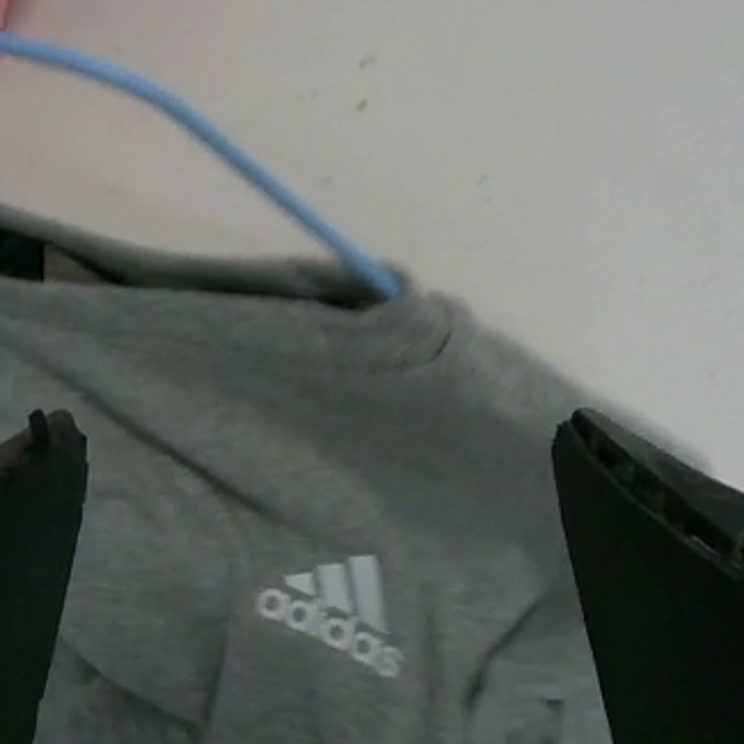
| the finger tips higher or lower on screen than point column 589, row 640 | Higher. |
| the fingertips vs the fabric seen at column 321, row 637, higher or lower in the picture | Higher. |
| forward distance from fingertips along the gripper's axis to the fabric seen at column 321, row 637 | 34 millimeters. |
